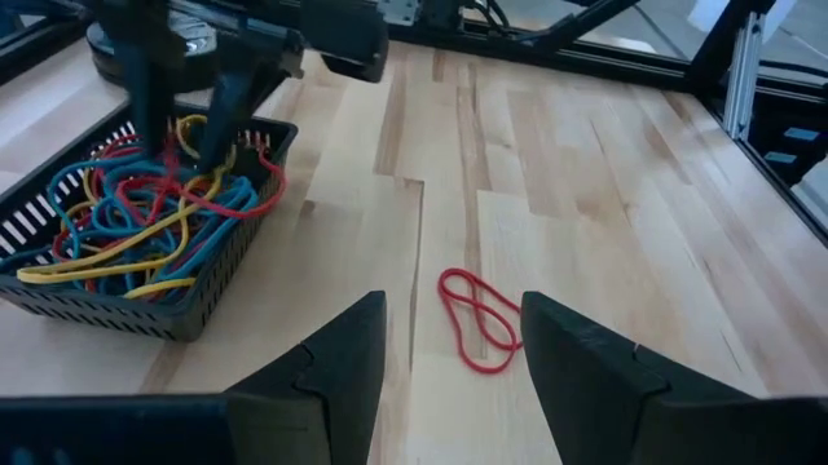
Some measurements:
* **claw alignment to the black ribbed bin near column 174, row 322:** 11.9 cm to the left, then 4.4 cm down
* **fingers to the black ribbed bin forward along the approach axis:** 6.5 cm
